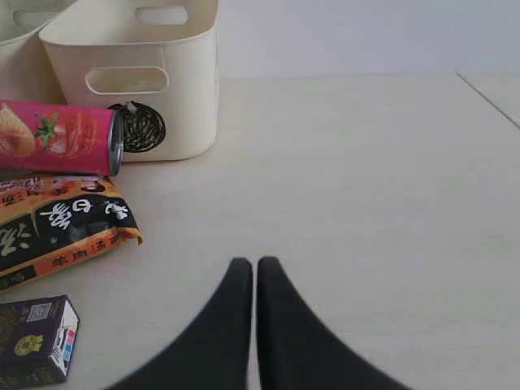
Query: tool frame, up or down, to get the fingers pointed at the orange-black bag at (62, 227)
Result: down
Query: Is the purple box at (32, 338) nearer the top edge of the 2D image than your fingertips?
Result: no
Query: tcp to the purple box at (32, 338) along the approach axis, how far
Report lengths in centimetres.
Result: about 10.6 centimetres
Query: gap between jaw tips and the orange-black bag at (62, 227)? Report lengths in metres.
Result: about 0.257 metres
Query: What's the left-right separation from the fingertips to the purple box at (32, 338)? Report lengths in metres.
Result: left: 0.142 metres
